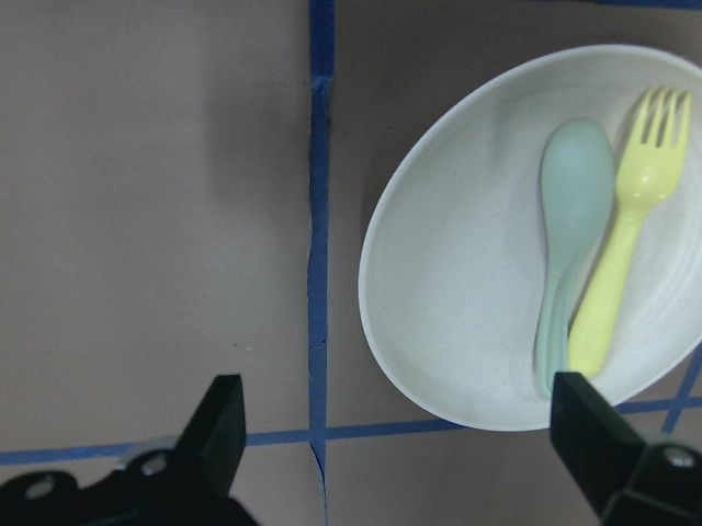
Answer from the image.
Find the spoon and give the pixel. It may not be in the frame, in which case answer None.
column 575, row 192

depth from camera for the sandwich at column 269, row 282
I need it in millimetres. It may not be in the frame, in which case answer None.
None

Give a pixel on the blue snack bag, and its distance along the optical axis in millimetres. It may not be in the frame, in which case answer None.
None

